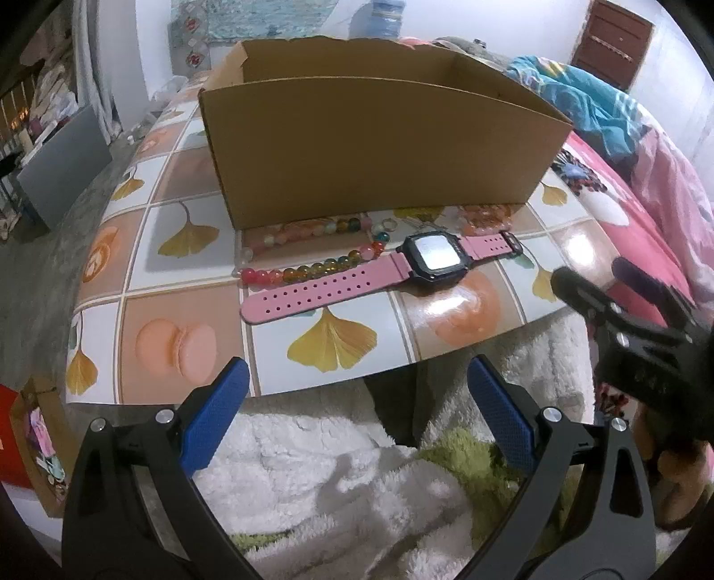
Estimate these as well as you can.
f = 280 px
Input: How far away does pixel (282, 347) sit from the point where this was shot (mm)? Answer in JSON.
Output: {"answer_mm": 154}
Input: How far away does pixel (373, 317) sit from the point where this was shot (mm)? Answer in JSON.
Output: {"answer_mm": 172}
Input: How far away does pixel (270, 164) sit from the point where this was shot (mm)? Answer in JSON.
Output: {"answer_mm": 156}
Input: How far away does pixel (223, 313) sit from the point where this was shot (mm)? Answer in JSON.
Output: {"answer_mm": 158}
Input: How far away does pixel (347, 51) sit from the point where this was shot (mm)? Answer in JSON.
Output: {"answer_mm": 256}
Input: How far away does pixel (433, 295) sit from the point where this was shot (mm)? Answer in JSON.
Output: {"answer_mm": 186}
